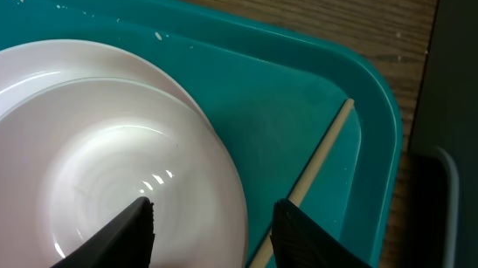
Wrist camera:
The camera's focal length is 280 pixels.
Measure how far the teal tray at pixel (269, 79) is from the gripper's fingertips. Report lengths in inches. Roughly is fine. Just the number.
4
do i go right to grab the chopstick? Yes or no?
Yes
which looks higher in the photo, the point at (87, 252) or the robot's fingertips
The robot's fingertips
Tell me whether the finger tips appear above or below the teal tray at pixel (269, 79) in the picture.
Below
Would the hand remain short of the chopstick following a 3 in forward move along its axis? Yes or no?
No
